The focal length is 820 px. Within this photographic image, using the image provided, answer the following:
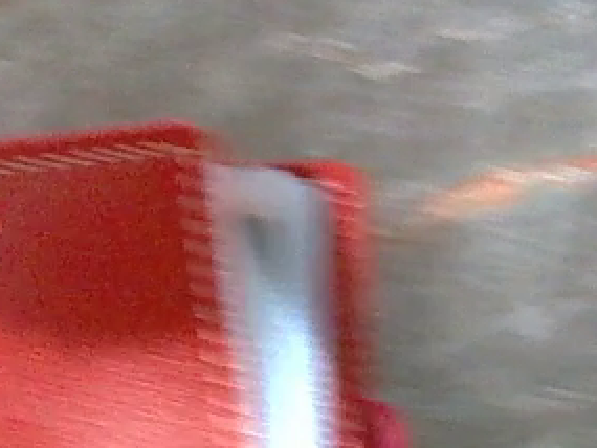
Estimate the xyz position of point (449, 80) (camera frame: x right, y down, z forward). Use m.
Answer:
(0.028, -0.027, 0.152)

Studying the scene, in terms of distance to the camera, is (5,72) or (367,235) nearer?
(367,235)

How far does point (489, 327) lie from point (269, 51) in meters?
0.07

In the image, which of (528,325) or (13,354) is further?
(528,325)

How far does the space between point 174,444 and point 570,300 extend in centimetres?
7.0

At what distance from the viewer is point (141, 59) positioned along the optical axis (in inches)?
7.53

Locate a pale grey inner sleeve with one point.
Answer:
[279,344]

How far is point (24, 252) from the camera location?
10.7 cm

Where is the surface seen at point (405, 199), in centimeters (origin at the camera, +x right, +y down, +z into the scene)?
(2.0, -0.5, 15.4)

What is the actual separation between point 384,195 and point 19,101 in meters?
0.10

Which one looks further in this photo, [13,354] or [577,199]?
[577,199]

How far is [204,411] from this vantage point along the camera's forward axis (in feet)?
0.36

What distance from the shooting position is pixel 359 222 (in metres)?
0.16

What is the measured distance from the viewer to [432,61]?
0.15 meters

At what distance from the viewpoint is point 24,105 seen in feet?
0.68

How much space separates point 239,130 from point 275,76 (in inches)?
0.54

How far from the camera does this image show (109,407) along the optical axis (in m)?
0.11

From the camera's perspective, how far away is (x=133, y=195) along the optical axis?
10.7 centimetres
